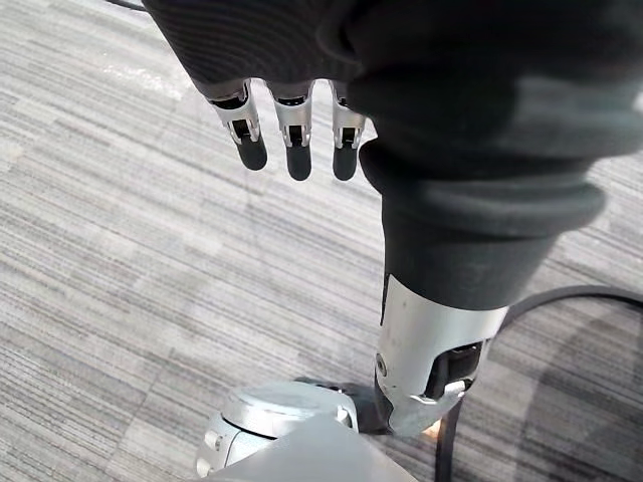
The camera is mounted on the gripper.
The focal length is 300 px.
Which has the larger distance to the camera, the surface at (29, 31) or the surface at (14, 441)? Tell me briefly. the surface at (29, 31)
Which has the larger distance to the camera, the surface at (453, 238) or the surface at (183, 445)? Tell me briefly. the surface at (183, 445)
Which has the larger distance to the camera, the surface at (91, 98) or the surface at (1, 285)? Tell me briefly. the surface at (91, 98)
